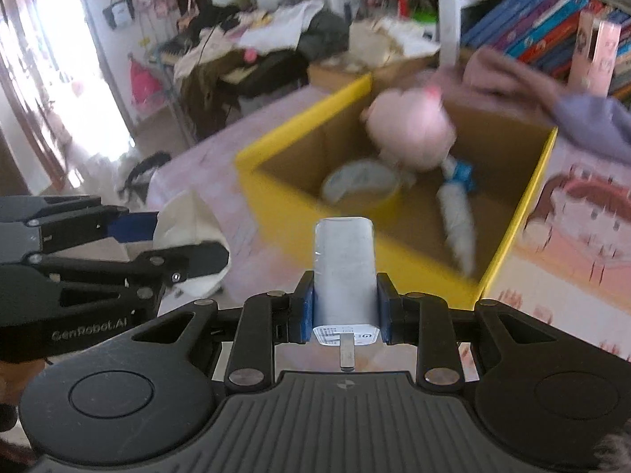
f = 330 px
[request] Which is the closer of the two, the soft white pack or the pink plush toy?
A) the pink plush toy
B) the soft white pack
[reply] B)
[request] Check whether the width of the white charger plug is under 4.6 centimeters.
A) No
B) Yes
[reply] B)
[request] Give me the direct distance from the tape roll at x=360, y=183 to the tablecloth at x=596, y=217.
A) 31.2 centimeters
B) 63.5 centimeters
[reply] A)
[request] The white charger plug is how far from the camera?
A) 7.9 centimeters
B) 12.4 centimeters
[reply] B)
[request] Tell me the distance between the camera and the blue label.
A) 98.6 centimeters
B) 20.7 centimeters
C) 58.6 centimeters
D) 34.9 centimeters
[reply] D)
